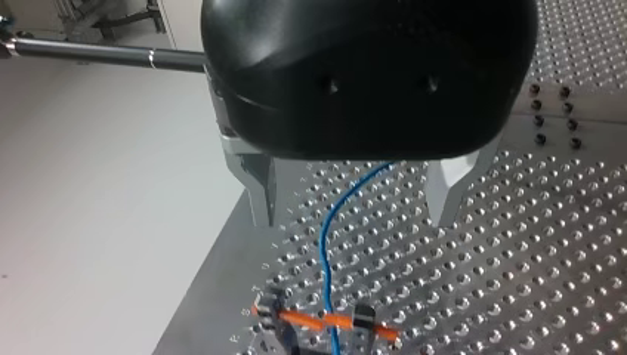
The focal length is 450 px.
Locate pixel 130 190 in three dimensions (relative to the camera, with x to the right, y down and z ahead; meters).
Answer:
(-0.614, 0.009, 1.486)

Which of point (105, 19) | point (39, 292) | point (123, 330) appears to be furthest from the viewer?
point (105, 19)

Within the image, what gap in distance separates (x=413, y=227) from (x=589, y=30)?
0.42m

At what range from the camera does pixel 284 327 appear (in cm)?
13.5

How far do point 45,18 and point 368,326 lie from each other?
2795mm

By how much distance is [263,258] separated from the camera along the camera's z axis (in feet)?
1.16

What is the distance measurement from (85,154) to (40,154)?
17.3 centimetres

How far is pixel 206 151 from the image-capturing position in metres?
1.59

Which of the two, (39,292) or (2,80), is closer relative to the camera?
(39,292)

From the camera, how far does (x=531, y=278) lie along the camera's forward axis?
0.32 metres

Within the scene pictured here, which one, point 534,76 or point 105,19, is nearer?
point 534,76

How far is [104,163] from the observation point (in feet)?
5.22

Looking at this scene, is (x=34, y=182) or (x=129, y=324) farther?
(x=34, y=182)

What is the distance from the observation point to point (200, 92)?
73.13 inches

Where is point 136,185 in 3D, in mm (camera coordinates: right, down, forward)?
(-600, -6, 1499)

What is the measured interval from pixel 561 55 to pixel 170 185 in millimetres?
1235

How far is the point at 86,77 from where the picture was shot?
6.567ft

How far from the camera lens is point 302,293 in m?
0.33

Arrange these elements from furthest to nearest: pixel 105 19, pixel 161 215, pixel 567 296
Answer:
pixel 105 19 > pixel 161 215 > pixel 567 296

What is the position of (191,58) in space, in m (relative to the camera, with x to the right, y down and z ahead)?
(-0.182, -0.187, 0.654)

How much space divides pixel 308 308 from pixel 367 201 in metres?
0.11

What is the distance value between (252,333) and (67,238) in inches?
49.80

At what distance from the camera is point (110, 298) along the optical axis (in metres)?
1.21
